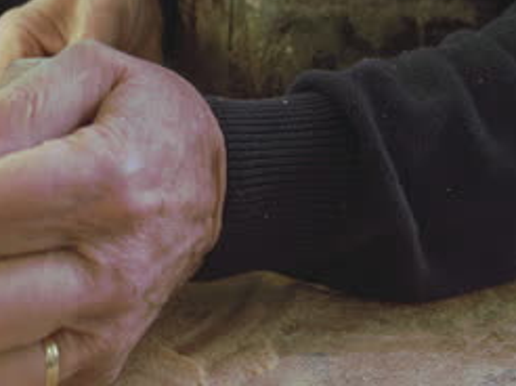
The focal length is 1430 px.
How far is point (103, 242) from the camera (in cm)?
56.4
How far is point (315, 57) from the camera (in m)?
0.775
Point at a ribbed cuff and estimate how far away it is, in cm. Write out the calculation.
Pixel: (282, 185)
Endpoints: (265, 269), (303, 93)
Span in pixels = sqrt((303 - 265)^2 + (269 - 93)^2) = 180 px
Physical span: about 8.0 cm
Distance from the camera = focal length * physical span / span in pixels = 1430 * 8.0 / 180 = 63.6 cm
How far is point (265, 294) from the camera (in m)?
0.658
